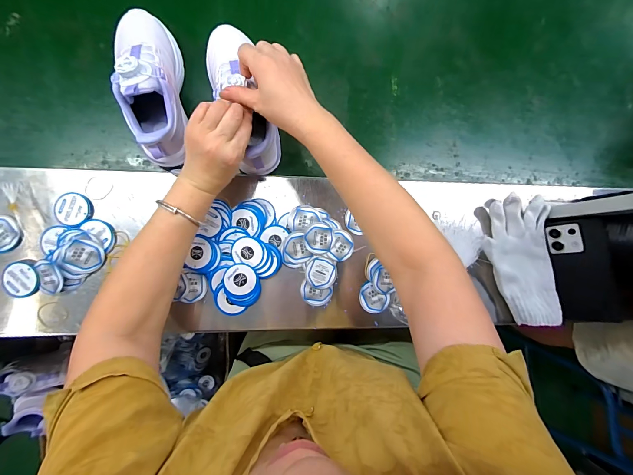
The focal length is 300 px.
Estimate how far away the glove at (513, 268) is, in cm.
48.0
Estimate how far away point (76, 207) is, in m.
0.418
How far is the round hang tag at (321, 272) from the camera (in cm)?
45.6
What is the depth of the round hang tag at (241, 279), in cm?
43.1
